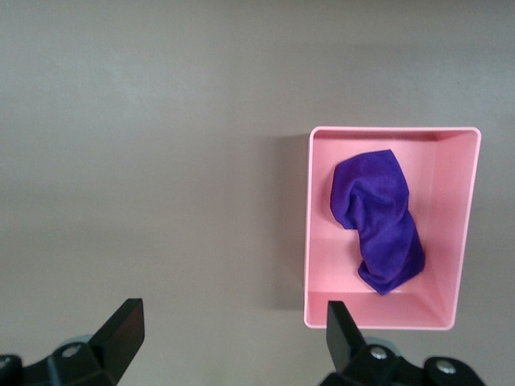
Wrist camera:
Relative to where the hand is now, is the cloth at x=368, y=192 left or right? Right.
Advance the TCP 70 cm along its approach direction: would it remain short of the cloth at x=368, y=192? Nope.
